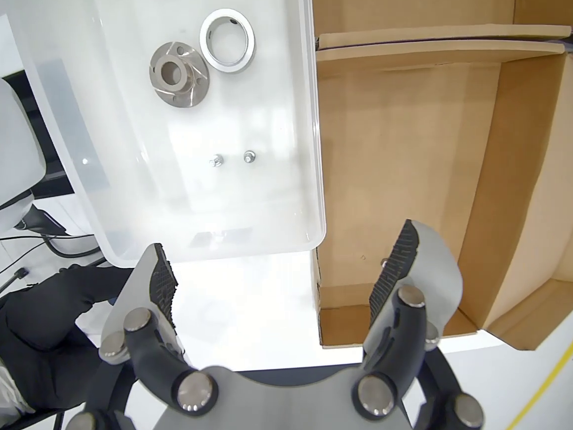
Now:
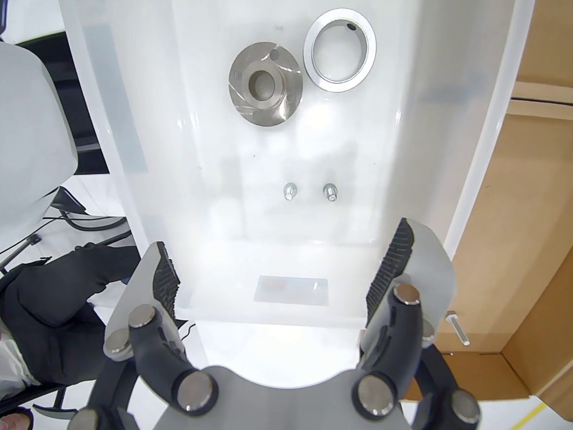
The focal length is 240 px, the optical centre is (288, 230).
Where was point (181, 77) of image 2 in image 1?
[114, 78]
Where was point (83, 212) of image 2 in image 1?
[64, 233]
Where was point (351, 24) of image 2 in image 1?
[232, 19]
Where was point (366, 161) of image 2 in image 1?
[273, 127]
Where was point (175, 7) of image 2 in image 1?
[103, 27]
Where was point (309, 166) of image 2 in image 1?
[228, 137]
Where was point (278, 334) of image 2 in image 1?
[240, 305]
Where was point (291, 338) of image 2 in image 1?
[253, 307]
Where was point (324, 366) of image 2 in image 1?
[290, 333]
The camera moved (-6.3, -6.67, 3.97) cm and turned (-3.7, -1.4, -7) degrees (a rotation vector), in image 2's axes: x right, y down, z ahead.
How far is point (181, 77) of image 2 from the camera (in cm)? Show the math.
Match in image 1: (114, 78)
Lens distortion: too large to triangulate
Estimated depth ~ 18.6 cm
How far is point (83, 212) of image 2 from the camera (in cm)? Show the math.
Match in image 1: (64, 233)
Lens distortion: small
Corrected for the turn = (64, 233) rotated by (3.7, 1.4, 7) degrees = (76, 191)
Parallax in y = 191 - 212 = -21 px
Pixels from centre = 191 - 230 = -39 px
Depth = (focal length * move down - pixels from centre * move ahead) / parallax = (240 * (-6.67) - (-39) * 3.97) / (-21) = (-1600.8 - (-154.83)) / (-21) = -1445.97 / (-21) = 68.9 cm
